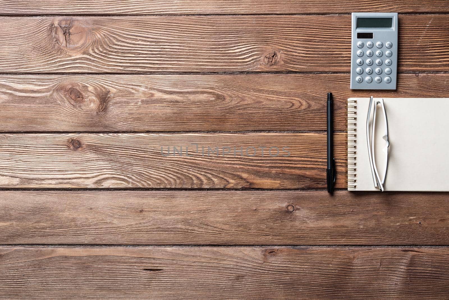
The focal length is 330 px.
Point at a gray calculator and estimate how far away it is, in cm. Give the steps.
Position in the image: (374, 51)
Edge pixels: (372, 89), (376, 12)
Apparent size = sqrt((376 - 372)^2 + (89 - 12)^2) = 77 px
True size: about 11.3 cm
Distance = focal length * true size / apparent size = 330 * 11.3 / 77 = 48.4 cm
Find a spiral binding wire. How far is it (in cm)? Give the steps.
Position in the image: (352, 144)
Edge pixels: (352, 100), (352, 188)
Apparent size = 188 - 100 = 88 px
True size: about 13.0 cm
Distance = focal length * true size / apparent size = 330 * 13.0 / 88 = 48.8 cm
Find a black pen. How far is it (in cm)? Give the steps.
Position in the image: (330, 146)
Edge pixels: (330, 92), (330, 192)
Apparent size = 192 - 92 = 100 px
True size: about 14.8 cm
Distance = focal length * true size / apparent size = 330 * 14.8 / 100 = 48.8 cm
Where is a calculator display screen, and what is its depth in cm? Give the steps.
Position in the image: (374, 22)
Edge pixels: (357, 22), (392, 22)
Apparent size = 392 - 357 = 35 px
True size: about 5.3 cm
Distance = focal length * true size / apparent size = 330 * 5.3 / 35 = 50.0 cm
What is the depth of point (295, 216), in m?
0.497
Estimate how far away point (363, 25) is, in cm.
48.8
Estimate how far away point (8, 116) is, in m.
0.499
